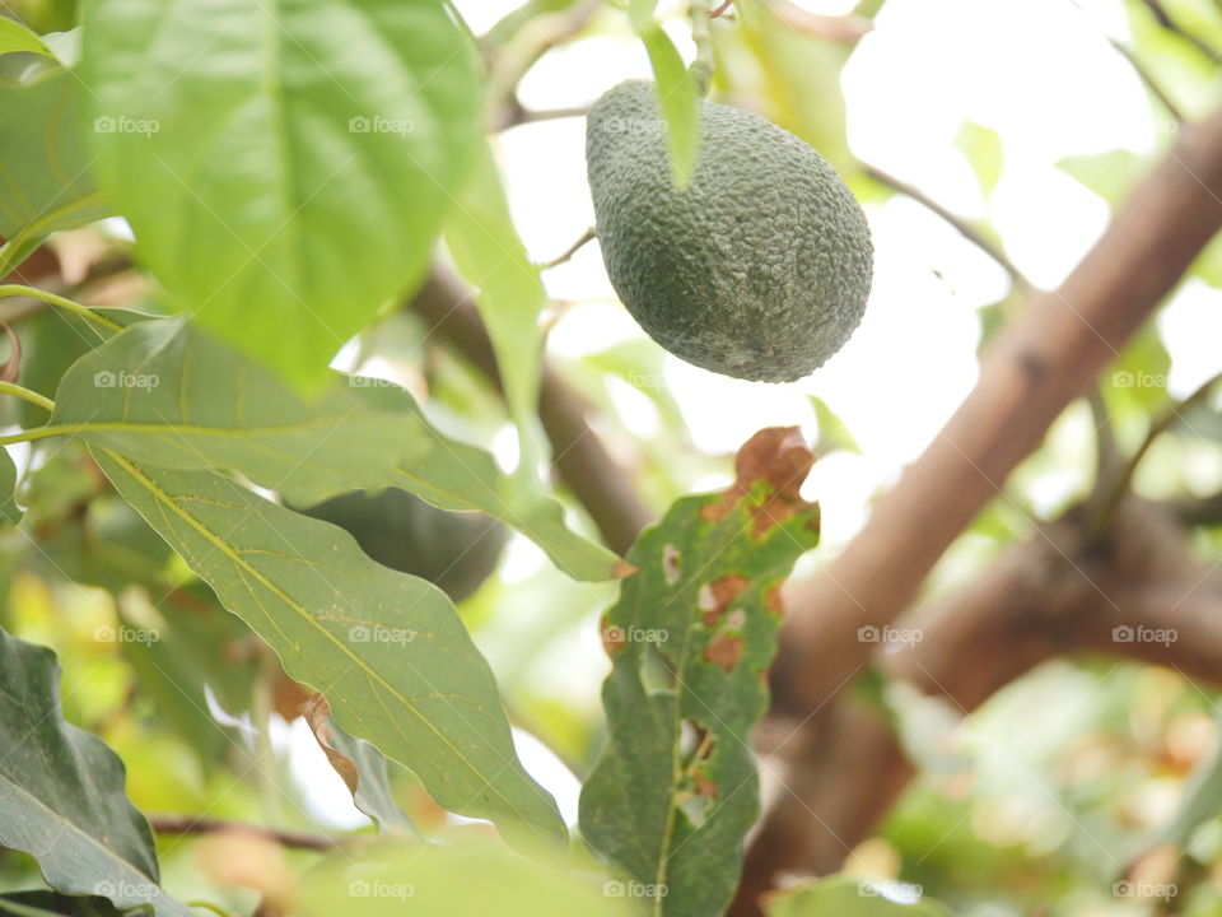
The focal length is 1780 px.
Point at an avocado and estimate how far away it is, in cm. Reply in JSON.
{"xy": [728, 238], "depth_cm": 50.3}
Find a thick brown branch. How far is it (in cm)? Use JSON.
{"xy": [554, 415], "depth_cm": 76.2}
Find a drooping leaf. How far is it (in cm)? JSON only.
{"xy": [351, 637], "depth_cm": 49.9}
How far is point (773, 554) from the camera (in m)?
0.579
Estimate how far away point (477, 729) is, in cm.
50.3
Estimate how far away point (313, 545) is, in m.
0.492
